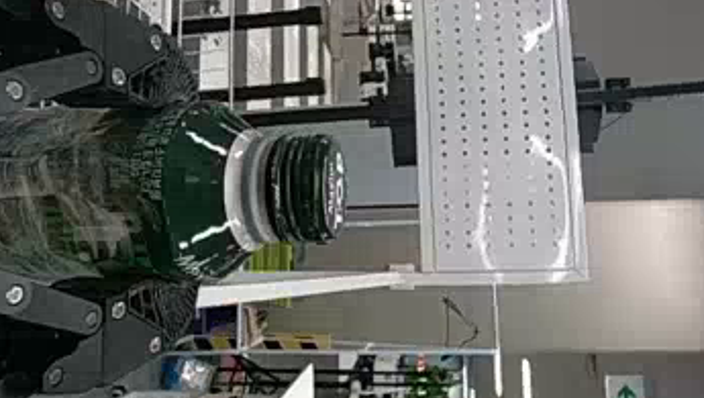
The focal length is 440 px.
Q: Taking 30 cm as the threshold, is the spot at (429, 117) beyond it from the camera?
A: Yep
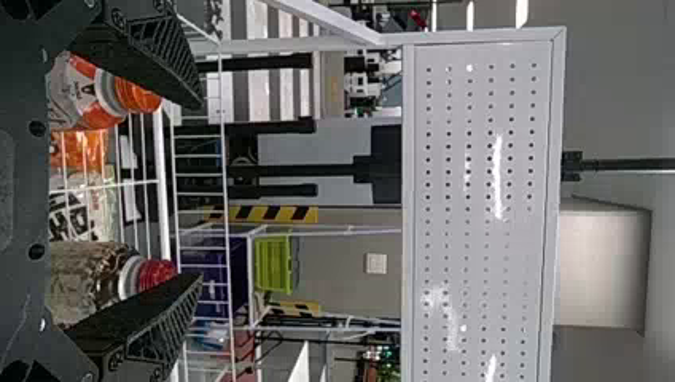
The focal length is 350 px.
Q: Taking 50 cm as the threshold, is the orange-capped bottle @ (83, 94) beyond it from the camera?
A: Nope
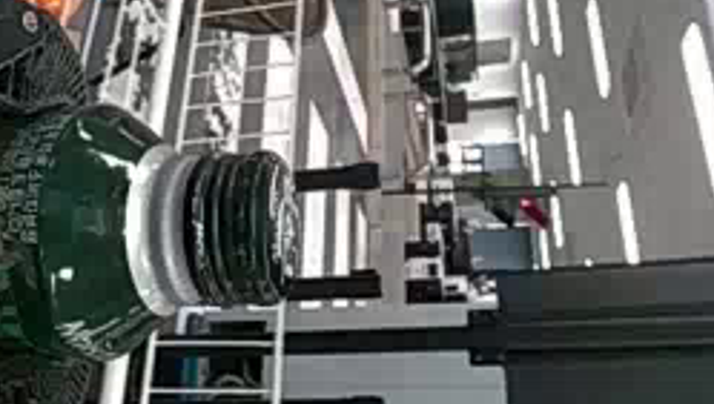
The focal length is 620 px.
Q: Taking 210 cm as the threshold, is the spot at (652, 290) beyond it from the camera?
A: Nope
